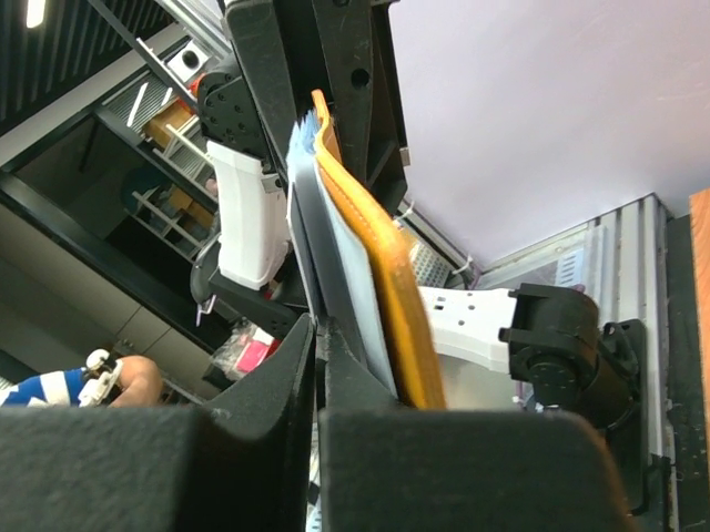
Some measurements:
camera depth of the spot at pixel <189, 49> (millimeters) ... 685
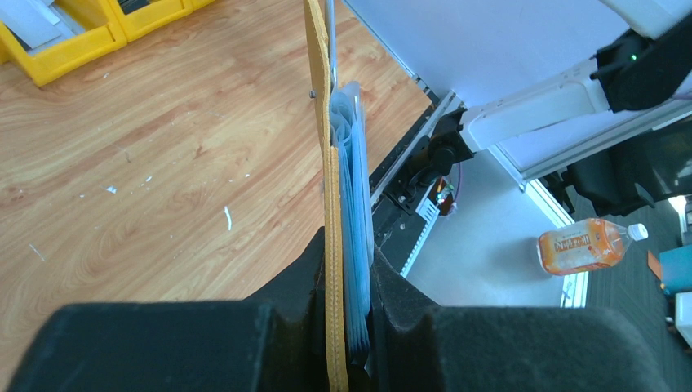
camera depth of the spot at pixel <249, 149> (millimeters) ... 524
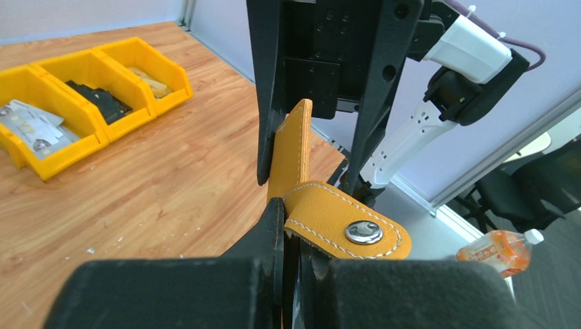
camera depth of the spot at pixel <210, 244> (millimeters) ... 534
